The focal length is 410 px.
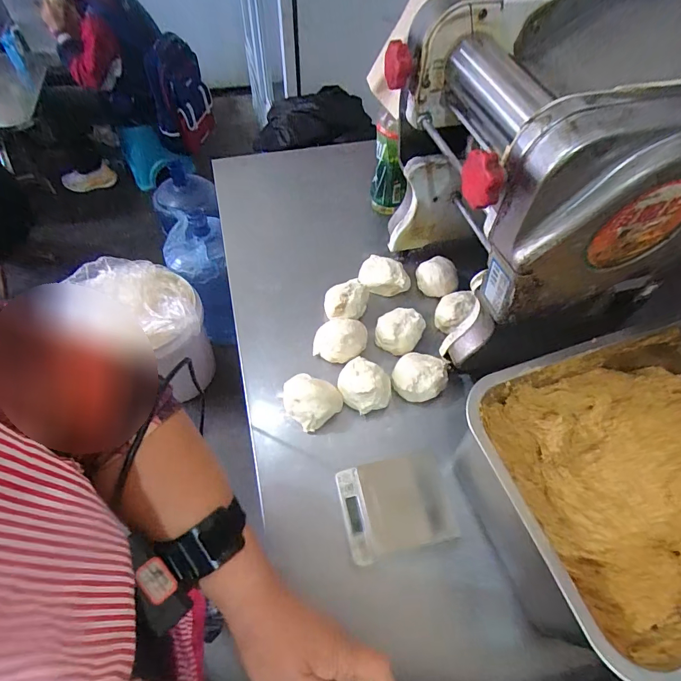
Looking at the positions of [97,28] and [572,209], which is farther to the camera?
[97,28]

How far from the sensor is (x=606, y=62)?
0.48m

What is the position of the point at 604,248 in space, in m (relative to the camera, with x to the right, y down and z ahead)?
(0.239, -0.084, 0.372)

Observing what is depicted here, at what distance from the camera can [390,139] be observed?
66.8 cm

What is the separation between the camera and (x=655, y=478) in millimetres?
443

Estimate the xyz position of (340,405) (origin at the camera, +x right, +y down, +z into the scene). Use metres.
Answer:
(0.000, 0.086, 0.543)

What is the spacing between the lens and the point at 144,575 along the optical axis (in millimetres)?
290

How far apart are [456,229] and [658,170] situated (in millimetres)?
377

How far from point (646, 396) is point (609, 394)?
0.173 feet

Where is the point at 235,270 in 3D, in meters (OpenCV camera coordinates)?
(-0.282, -0.189, 1.107)

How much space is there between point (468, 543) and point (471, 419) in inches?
6.19

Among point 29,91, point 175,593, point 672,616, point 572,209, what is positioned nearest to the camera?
point 175,593

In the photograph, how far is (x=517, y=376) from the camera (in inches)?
16.61

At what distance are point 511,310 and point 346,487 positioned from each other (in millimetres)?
277

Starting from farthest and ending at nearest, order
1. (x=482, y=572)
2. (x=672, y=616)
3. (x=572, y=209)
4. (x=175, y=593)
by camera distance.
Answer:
(x=482, y=572) → (x=672, y=616) → (x=572, y=209) → (x=175, y=593)

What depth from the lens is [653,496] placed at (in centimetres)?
43.9

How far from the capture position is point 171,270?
4.085 ft

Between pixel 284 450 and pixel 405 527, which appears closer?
pixel 405 527

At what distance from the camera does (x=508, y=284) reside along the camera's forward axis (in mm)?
387

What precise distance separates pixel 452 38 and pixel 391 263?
0.30 meters

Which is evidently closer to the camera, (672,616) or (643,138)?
(643,138)

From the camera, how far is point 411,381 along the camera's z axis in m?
0.54

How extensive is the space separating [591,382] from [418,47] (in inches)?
17.01
